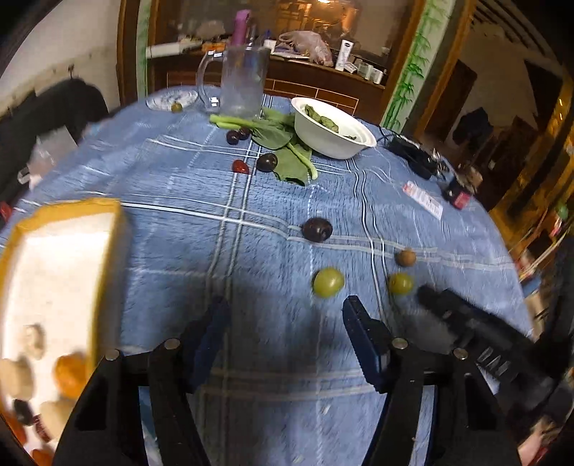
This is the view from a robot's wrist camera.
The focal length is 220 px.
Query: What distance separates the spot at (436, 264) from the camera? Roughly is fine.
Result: 23 cm
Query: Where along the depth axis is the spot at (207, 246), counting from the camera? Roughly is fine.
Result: 18 cm
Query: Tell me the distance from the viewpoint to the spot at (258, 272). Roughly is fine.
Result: 18 cm
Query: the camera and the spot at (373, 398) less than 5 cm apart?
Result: No
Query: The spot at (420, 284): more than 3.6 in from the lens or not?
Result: Yes
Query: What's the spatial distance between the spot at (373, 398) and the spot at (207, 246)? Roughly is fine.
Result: 19 cm
